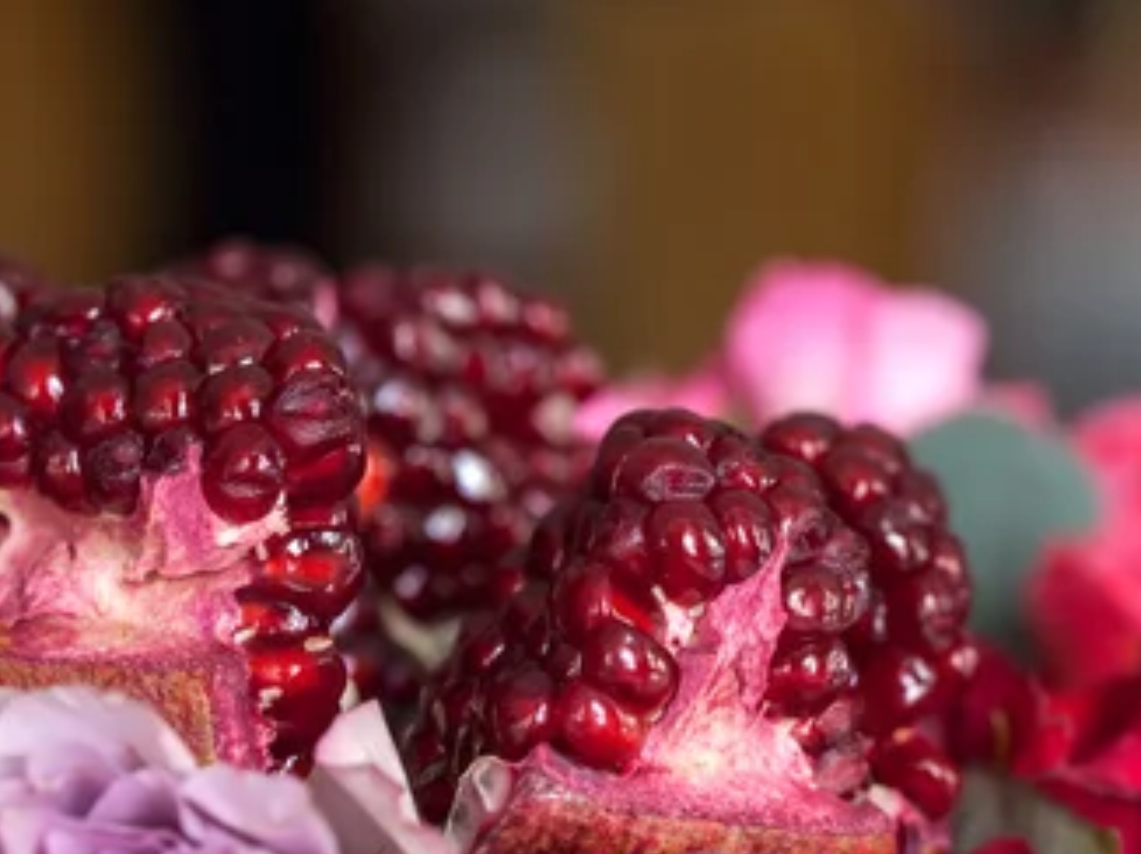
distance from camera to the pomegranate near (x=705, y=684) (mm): 399
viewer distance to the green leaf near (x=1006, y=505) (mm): 545
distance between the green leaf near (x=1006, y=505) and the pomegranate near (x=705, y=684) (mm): 155
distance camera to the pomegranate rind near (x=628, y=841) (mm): 391
